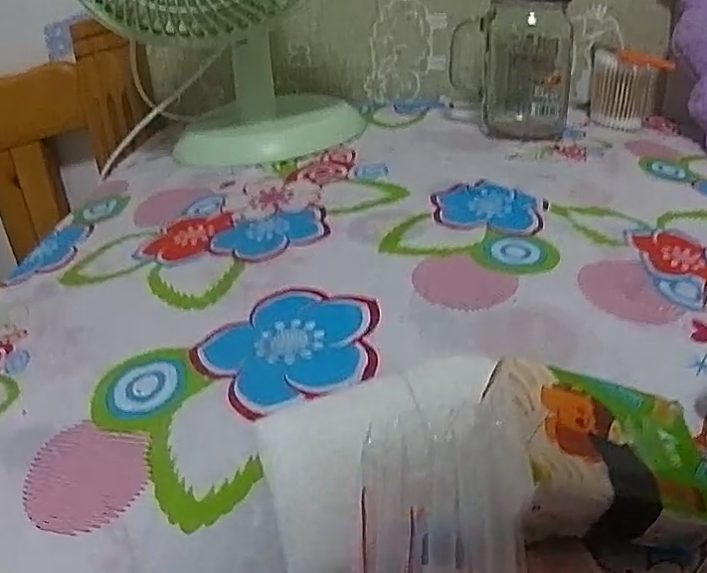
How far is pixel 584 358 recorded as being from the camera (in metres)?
0.249

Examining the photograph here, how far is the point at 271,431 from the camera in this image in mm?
199

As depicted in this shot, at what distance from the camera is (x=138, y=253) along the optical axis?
374 millimetres

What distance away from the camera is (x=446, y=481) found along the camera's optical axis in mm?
148

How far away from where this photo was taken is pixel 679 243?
34.0cm

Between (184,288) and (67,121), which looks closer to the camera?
(184,288)

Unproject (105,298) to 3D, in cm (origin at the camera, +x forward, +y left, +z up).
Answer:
(32.9, 14.0, -0.1)

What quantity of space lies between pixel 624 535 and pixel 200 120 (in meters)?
0.528

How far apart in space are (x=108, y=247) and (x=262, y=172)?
14.1 cm

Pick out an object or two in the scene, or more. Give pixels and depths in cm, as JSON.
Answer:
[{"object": "green printed tissue pack", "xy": [623, 448], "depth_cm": 15.9}, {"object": "white tissue pack", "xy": [315, 507], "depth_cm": 16.8}]

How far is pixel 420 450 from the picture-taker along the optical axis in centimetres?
16.1

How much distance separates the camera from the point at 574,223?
1.183 ft

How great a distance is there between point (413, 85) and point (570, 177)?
26.0 centimetres

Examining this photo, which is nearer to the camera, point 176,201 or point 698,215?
point 698,215

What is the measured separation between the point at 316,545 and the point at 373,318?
138 mm

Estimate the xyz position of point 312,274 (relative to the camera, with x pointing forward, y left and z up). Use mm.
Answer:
(327, 22, 7)

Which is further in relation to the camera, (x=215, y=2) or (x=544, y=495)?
(x=215, y=2)

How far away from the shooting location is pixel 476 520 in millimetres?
137
